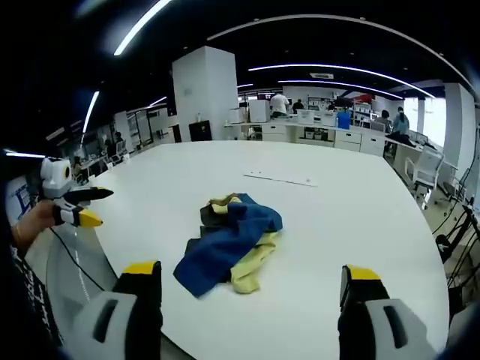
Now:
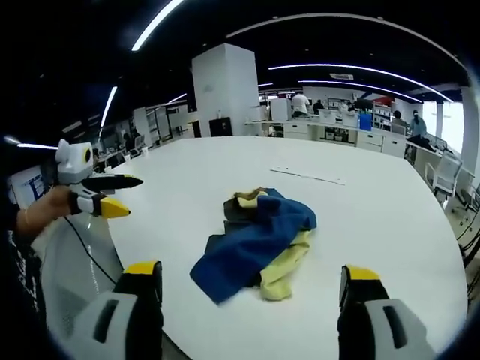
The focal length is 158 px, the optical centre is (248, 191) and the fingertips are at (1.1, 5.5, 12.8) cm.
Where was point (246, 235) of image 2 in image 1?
[219, 237]
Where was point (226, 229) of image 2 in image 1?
[201, 233]
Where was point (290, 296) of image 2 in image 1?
[258, 289]
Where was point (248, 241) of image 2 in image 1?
[221, 243]
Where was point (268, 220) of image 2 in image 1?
[235, 224]
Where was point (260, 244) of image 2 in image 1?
[231, 245]
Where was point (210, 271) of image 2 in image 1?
[190, 270]
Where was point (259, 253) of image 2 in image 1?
[230, 253]
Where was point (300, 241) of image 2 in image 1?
[266, 242]
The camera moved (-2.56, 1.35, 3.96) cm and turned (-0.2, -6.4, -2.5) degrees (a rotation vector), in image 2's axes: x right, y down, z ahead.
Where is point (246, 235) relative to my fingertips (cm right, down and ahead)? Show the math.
In image 1: (219, 237)
Lens distortion: too large to triangulate
Estimated depth ≈ 25.2 cm
Right of the camera = (x - centre x) × depth / focal length = (246 - 248) × 25.2 / 158 = -0.3 cm
Down from the camera = (y - centre y) × depth / focal length = (235 - 191) × 25.2 / 158 = 7.0 cm
From the fingertips = (right, down, depth) - fingertips = (-0.3, 7.0, 25.2) - (1.1, 5.5, 12.8) = (-1.4, 1.5, 12.4) cm
Between the fingers? no
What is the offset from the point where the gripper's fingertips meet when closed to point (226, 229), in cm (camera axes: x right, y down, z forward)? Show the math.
In image 1: (201, 233)
Lens distortion: small
Without the rotation = (201, 233) rotated by (0.2, 6.4, 2.5) degrees = (218, 230)
Disparity in x = 218 - 226 = -8 px, too small to triangulate
Estimated depth ≈ 30.5 cm
Right of the camera ≈ -4.4 cm
Down from the camera ≈ 7.4 cm
From the fingertips = (right, down, depth) - fingertips = (-4.4, 7.4, 30.5) - (1.1, 5.5, 12.8) = (-5.5, 1.9, 17.7) cm
Between the fingers? no
